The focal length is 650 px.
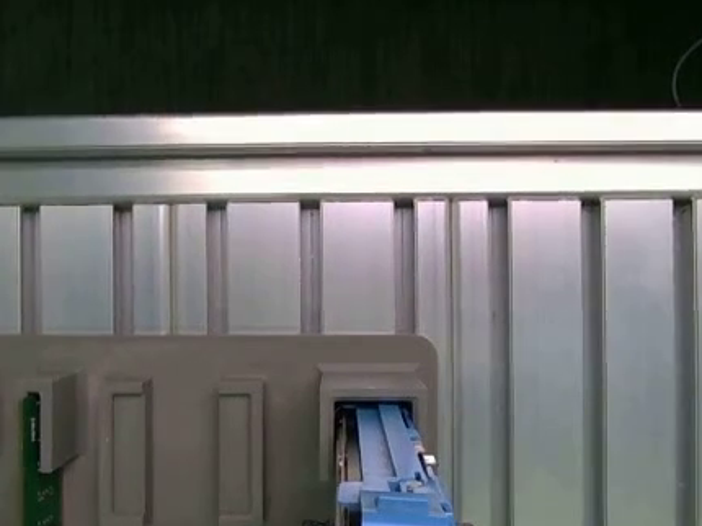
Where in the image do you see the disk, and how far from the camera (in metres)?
(386,463), 0.165 metres

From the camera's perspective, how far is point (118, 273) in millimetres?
271

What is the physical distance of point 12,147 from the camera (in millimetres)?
269

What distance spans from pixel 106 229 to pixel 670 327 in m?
0.24

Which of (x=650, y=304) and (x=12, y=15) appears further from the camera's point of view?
(x=12, y=15)

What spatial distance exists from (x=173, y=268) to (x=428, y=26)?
0.94 m

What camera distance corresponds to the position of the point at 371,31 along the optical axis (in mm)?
1093

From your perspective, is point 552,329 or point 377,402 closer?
point 377,402

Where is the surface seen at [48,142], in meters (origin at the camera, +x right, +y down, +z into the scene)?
(-0.127, -0.050, 0.269)

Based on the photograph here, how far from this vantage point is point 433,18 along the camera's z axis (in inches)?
43.08

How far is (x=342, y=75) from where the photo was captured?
3.586ft

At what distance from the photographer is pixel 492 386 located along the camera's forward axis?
0.27 meters

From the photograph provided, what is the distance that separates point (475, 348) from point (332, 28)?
0.93 meters

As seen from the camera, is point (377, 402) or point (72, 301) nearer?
point (377, 402)

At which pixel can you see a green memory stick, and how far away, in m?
(31, 521), 0.242 m

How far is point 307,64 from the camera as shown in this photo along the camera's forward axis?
3.584 ft

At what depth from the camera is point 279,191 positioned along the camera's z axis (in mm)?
272

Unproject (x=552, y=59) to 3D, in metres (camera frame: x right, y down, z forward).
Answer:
(0.343, -0.347, 1.099)

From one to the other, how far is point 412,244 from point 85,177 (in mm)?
140
